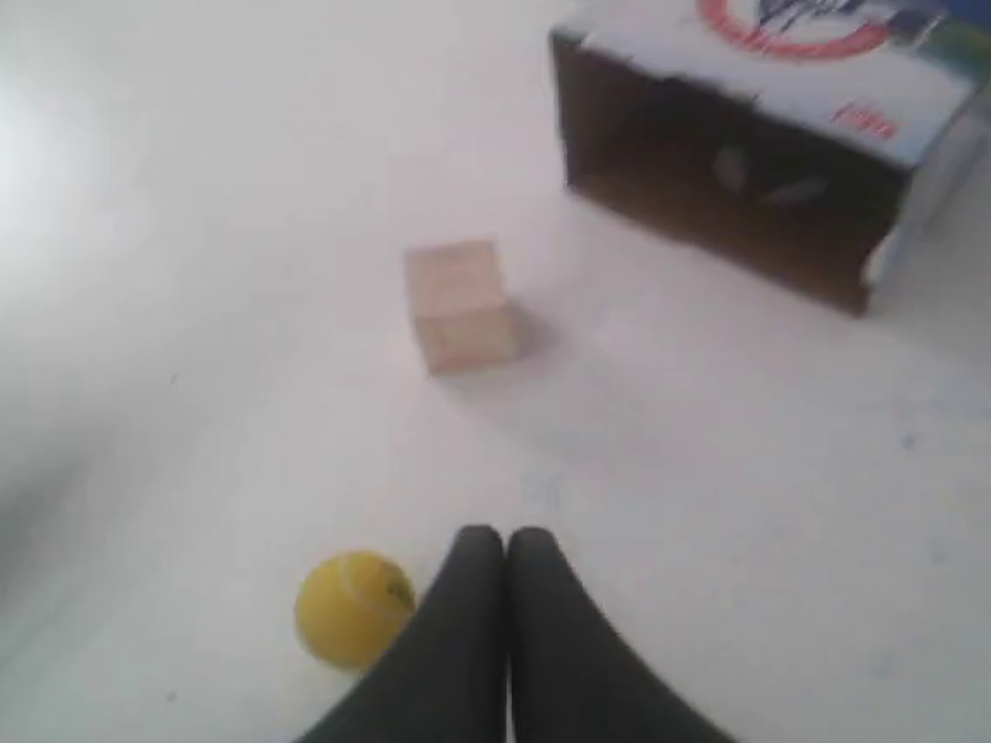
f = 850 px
> vertical distance from gripper axis to the ball (gripper frame)? (in cm) Just the number. Use signs: + is up.
-18.9
> does the cube fall within 16 cm of gripper tips
No
> Sideways, where's the ball compared to the fingertips? (in cm) Just the number. Count left as positive.
7.1
> What's the approach distance from the fingertips to the ball? (in cm) Just the number.
25.8
